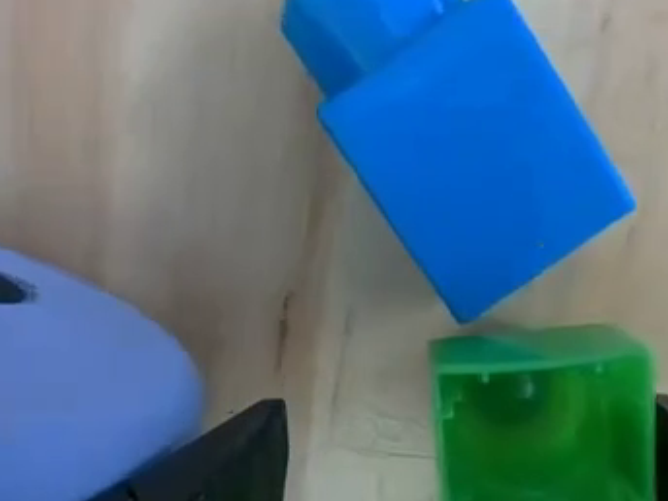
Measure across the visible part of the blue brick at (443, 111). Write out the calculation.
True size ~ 3.1 cm
Edges: (351, 170), (542, 50)
Size in pixels = sqrt((542 - 351)**2 + (170 - 50)**2) = 226 px
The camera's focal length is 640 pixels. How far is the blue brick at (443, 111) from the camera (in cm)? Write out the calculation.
Depth = focal length * true size / size in pixels = 640 * 3.1 / 226 = 8.8 cm
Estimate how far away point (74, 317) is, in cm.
9.9
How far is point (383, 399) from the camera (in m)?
0.13
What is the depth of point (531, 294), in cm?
12.4
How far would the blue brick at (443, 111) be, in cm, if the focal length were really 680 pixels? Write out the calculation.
Depth = focal length * true size / size in pixels = 680 * 3.1 / 226 = 9.3 cm
